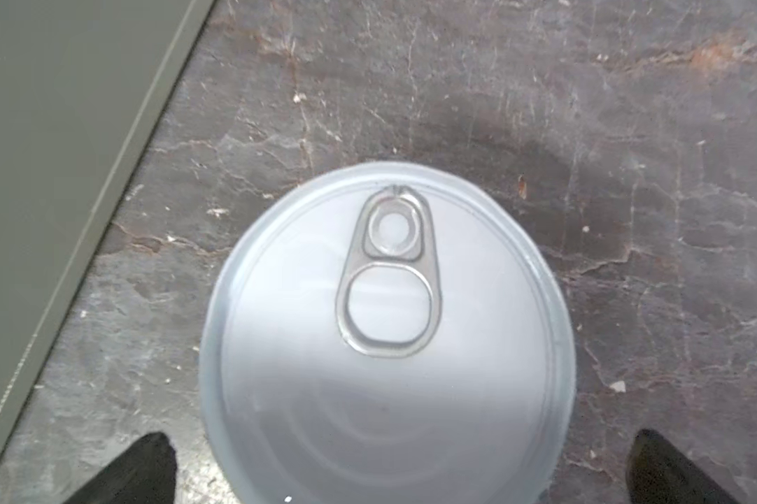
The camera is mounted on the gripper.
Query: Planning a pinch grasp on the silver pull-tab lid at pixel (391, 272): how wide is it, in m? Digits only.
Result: 0.020
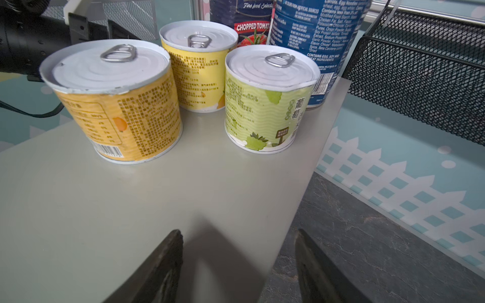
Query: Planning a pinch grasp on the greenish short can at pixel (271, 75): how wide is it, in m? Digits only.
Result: 0.066
